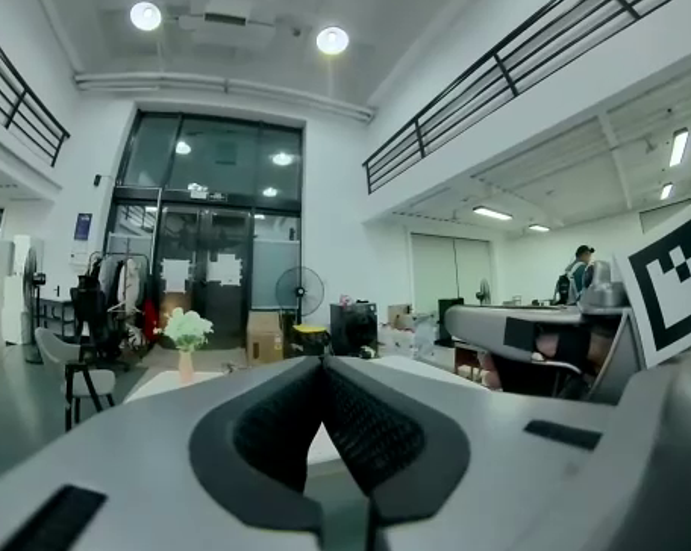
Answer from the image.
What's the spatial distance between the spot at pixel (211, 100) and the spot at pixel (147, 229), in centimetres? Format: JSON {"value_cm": 300}
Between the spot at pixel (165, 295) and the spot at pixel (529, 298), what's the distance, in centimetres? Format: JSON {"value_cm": 960}
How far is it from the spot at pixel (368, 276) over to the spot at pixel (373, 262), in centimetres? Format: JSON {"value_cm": 32}
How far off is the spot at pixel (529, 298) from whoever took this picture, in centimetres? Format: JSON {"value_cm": 649}
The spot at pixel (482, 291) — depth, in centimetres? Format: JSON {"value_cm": 626}
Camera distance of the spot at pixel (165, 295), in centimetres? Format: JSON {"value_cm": 344}
